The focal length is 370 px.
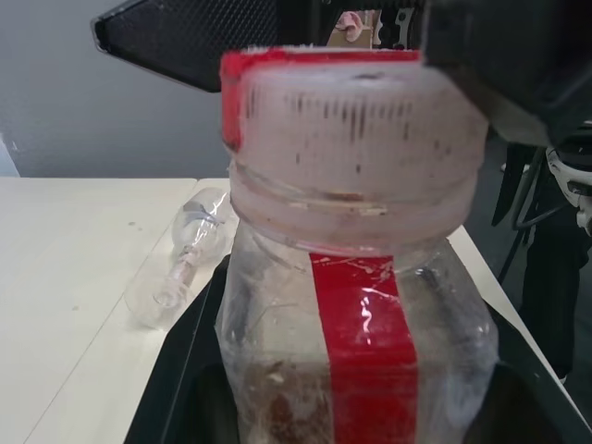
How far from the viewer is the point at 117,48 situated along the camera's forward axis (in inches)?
3.12

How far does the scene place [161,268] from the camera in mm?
401

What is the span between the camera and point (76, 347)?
315 millimetres

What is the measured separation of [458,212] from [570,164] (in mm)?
234

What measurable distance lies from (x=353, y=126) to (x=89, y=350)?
1.119ft

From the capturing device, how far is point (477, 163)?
0.216 feet

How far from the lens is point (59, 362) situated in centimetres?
30.3

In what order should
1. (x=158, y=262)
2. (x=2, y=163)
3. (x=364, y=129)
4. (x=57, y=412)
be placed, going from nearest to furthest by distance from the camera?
1. (x=364, y=129)
2. (x=57, y=412)
3. (x=158, y=262)
4. (x=2, y=163)

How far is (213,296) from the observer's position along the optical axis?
7.0 cm

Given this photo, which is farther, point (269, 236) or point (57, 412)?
point (57, 412)

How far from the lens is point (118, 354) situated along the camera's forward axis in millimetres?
308

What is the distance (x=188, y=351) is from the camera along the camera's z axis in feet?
0.204

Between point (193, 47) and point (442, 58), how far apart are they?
63 millimetres

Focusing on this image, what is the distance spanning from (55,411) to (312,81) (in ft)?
1.053

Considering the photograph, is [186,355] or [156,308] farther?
[156,308]

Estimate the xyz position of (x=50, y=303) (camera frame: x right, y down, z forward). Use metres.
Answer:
(-0.248, 0.081, 0.363)

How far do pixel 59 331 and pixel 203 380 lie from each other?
0.347 metres

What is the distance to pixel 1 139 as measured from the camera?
67.9 centimetres

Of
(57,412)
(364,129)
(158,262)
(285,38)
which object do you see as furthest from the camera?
(158,262)

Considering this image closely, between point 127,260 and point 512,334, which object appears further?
point 127,260

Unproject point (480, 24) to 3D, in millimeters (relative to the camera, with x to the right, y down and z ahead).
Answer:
(27, -29, 52)

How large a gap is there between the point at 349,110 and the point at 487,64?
0.021 meters

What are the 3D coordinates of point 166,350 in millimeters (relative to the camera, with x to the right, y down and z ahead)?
(-23, 22, 64)
